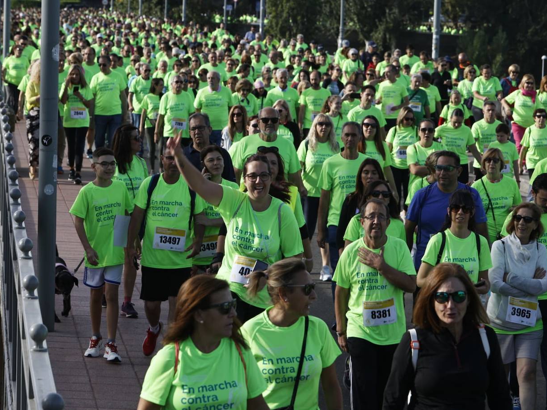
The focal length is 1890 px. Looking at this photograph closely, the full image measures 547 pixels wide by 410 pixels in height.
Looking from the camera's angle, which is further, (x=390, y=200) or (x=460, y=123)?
(x=460, y=123)

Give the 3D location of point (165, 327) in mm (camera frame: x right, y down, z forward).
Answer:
(-897, 1014, 15627)

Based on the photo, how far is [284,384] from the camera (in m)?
8.80

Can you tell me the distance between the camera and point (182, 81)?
26814 mm

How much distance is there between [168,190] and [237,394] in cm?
632

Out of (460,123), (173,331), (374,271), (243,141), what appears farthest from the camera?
(460,123)

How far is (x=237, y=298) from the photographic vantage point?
39.0 feet

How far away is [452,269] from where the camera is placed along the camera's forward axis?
8851mm

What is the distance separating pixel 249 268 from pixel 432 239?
5.38 ft

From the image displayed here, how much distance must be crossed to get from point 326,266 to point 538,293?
21.5 ft

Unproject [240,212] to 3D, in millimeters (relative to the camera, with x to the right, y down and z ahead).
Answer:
(-202, 44, 11551)

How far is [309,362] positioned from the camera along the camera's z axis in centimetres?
882

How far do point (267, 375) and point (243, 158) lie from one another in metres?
9.65

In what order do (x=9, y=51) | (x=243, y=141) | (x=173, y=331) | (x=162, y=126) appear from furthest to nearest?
(x=9, y=51) > (x=162, y=126) > (x=243, y=141) > (x=173, y=331)

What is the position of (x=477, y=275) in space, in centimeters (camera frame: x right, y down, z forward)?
(138, 48, 1272)

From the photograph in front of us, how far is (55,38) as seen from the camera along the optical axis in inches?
568

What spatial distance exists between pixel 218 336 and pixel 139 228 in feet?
21.0

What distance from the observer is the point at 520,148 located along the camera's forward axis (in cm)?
3068

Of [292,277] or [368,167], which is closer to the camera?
[292,277]

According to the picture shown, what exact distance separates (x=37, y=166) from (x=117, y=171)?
11.2m

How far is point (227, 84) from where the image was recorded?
3009 centimetres

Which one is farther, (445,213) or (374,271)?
(445,213)

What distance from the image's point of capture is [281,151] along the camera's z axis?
59.1 feet
